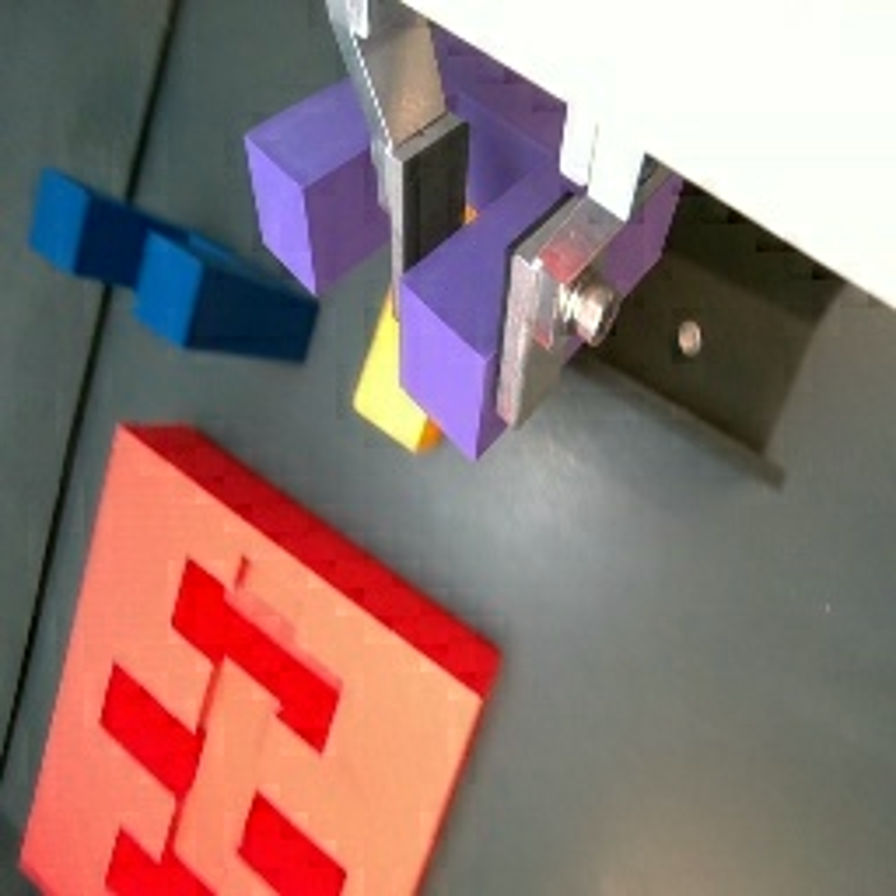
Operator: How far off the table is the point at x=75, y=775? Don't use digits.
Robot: five centimetres
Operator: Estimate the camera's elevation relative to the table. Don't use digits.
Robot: thirty centimetres
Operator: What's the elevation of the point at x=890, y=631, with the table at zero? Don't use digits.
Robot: zero centimetres
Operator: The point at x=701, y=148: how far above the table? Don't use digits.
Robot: twenty-two centimetres
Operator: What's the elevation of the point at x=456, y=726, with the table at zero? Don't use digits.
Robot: five centimetres
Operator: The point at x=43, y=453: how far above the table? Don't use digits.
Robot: two centimetres
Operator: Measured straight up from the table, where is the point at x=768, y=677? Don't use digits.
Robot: zero centimetres
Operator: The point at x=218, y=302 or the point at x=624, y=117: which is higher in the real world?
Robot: the point at x=624, y=117
